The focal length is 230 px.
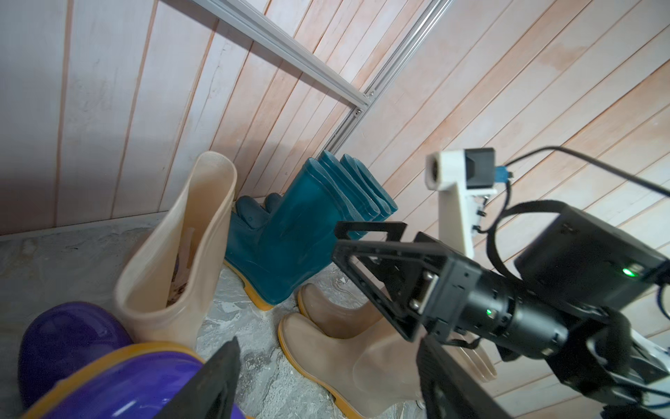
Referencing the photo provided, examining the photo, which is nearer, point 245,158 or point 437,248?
point 437,248

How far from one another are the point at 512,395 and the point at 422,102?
0.834m

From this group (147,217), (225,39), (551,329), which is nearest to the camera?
(551,329)

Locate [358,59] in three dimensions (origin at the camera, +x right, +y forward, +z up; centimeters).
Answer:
(7.3, 57.9, 35.9)

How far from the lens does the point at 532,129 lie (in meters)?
0.572

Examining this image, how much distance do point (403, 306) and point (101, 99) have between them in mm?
416

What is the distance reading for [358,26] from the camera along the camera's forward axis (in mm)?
504

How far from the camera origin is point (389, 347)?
37.6 cm

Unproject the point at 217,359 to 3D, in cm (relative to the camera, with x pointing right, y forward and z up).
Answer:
(-3.8, 7.9, -4.6)

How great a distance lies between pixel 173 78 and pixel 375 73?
0.523m

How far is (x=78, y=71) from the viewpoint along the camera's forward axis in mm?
267

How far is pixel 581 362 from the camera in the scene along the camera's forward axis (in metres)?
0.180

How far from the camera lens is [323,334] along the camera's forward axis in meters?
0.447

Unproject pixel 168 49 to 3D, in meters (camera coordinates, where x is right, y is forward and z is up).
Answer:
(-0.213, 0.309, 0.205)

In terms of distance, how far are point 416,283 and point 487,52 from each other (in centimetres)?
68.8

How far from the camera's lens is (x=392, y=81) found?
69.0 cm

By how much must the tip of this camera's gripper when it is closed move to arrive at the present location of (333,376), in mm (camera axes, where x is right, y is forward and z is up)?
(7, 328, -224)

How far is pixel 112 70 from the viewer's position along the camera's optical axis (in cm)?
28.6

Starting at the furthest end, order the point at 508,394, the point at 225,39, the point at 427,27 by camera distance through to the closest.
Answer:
the point at 508,394
the point at 427,27
the point at 225,39

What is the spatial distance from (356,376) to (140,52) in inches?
21.56

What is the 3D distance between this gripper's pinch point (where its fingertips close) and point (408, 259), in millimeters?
85

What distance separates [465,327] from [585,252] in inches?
3.71

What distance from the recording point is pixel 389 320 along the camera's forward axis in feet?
0.530

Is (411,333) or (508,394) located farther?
(508,394)

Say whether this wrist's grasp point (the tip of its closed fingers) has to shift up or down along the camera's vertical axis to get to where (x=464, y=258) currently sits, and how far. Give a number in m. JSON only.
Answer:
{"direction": "up", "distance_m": 0.023}

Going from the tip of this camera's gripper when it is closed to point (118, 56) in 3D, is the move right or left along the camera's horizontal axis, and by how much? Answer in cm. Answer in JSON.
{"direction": "left", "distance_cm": 25.3}

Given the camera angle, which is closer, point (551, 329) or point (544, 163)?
point (551, 329)
